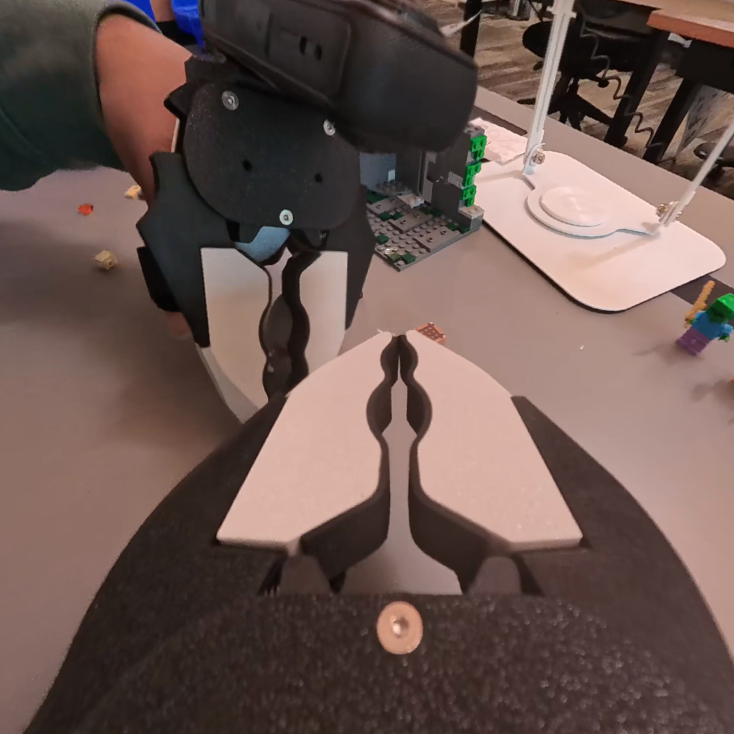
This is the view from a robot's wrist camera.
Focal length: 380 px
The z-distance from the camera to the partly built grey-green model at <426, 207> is 13 in.
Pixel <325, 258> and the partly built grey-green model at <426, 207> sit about 8 in from each other.
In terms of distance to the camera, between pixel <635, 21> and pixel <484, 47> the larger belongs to pixel <484, 47>.
